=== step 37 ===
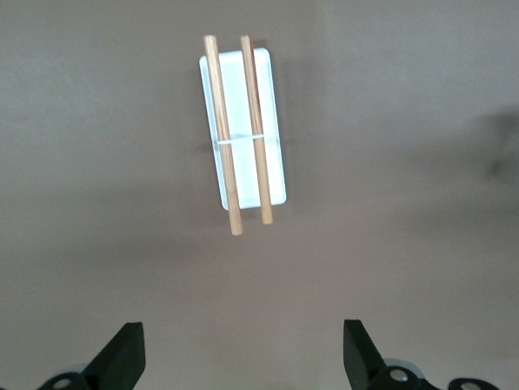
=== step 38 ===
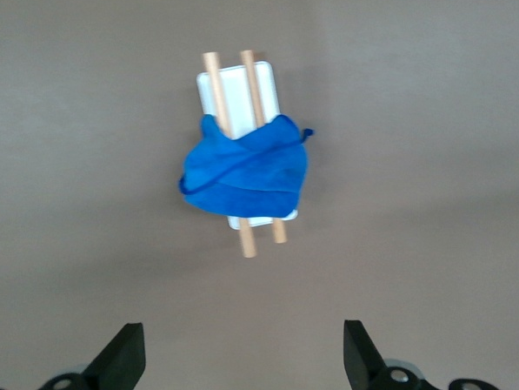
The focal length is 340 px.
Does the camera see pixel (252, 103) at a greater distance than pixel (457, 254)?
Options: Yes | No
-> No
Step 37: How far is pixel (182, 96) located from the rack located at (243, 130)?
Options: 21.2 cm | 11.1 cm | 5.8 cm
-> 11.1 cm
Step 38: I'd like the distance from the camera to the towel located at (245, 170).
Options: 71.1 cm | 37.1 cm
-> 37.1 cm
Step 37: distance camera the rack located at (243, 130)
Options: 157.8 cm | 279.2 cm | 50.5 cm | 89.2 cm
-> 50.5 cm
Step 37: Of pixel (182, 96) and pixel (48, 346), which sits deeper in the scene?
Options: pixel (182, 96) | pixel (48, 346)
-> pixel (48, 346)
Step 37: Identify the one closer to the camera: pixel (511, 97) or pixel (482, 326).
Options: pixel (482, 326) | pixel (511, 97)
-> pixel (511, 97)
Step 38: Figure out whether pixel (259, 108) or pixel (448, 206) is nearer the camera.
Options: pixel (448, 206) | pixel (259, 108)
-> pixel (259, 108)
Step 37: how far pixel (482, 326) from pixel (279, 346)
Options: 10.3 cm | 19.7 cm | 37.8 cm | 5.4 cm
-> 37.8 cm
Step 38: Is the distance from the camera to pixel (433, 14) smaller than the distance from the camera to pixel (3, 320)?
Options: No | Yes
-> Yes
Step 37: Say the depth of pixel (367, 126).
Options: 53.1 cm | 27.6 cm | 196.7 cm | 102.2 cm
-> 53.1 cm
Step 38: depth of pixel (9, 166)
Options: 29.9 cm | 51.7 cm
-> 51.7 cm
